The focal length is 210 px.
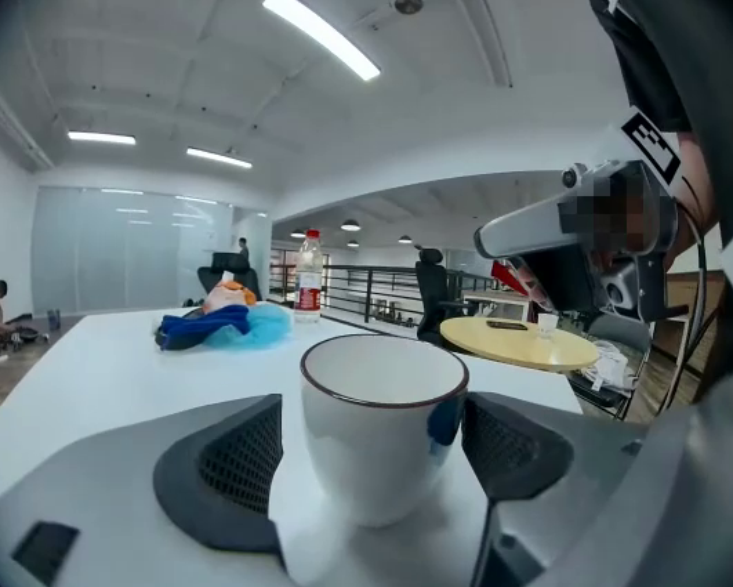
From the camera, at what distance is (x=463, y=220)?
16.332 feet

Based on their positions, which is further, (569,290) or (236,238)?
(236,238)

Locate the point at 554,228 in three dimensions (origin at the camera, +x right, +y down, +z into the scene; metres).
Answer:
(0.113, -0.039, 0.096)

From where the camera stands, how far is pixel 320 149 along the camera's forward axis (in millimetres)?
3624

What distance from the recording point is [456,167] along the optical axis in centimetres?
217.6

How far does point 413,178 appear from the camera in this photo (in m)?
2.550

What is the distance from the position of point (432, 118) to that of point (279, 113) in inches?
103.97

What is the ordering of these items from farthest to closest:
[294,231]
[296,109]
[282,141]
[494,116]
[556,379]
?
1. [294,231]
2. [282,141]
3. [296,109]
4. [494,116]
5. [556,379]

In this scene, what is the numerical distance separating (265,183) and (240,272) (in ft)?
13.831

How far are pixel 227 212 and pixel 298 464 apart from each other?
5415 mm

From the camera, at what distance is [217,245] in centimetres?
403.2

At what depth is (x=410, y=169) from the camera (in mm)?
2557

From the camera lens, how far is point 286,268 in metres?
5.004

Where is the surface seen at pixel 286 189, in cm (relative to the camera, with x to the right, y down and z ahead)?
(-188.8, -241.7, 444.1)

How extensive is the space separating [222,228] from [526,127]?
5.583 metres

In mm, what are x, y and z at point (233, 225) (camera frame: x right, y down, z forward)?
(-3151, -1596, 4388)

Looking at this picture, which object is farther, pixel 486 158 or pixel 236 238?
pixel 236 238

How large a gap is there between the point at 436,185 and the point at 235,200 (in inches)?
172.22

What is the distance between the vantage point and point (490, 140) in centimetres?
185.5

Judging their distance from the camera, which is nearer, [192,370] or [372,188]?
[192,370]

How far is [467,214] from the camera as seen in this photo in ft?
16.101

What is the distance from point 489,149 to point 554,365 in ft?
8.390

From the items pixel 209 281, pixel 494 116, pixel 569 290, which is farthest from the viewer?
pixel 494 116
